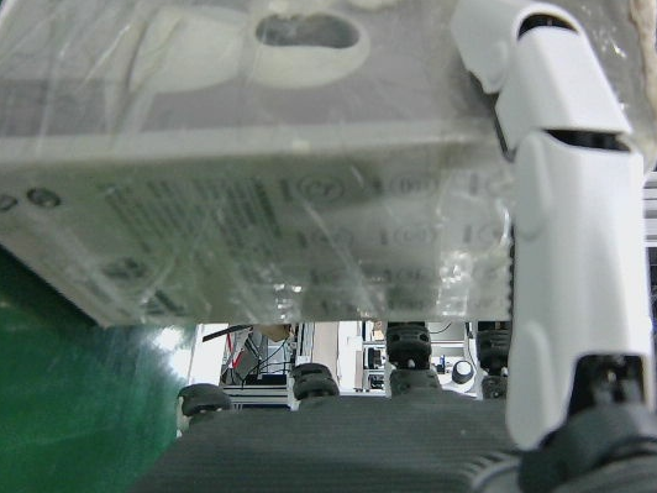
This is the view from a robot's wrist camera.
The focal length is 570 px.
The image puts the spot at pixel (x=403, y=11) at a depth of 142 mm.
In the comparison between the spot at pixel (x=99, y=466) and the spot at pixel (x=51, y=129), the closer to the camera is the spot at pixel (x=51, y=129).
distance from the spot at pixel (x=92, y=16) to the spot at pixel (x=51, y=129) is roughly 37 mm
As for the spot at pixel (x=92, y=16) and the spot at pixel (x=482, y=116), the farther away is the spot at pixel (x=92, y=16).
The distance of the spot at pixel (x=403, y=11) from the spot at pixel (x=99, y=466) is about 178 mm.
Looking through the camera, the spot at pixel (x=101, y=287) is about 178 mm away.
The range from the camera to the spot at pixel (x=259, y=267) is 169 mm.
